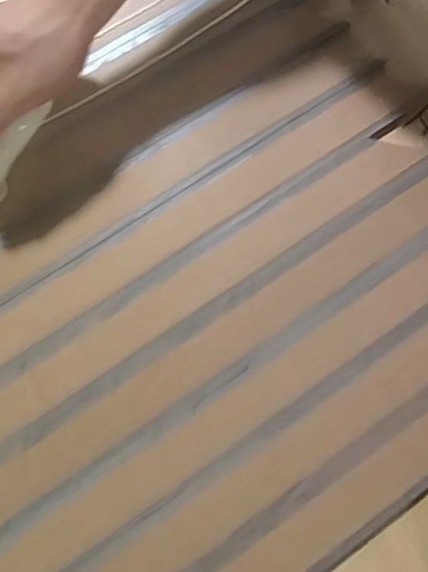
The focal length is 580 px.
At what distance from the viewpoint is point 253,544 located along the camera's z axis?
1.426ft

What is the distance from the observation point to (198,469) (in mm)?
435

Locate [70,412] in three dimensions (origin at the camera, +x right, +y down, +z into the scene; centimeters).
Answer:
(-10.3, 8.4, 43.7)

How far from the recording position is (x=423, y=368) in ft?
1.463

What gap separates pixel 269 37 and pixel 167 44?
0.088 m

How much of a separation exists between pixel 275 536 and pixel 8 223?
29.4 centimetres

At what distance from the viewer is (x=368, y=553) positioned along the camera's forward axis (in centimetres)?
44.0

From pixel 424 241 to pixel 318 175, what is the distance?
0.310 ft

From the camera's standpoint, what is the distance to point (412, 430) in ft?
1.448

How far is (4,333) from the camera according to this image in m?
0.437

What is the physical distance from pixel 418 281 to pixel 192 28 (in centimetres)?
27.4

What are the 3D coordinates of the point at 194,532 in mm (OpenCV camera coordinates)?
(-14, 160, 433)

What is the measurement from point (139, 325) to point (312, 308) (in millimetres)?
130

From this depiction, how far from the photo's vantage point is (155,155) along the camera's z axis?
0.452 meters

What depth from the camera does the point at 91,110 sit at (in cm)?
45.2

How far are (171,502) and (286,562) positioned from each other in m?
0.086

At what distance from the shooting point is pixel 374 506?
17.24 inches

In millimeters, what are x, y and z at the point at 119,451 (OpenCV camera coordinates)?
(-66, 109, 434)
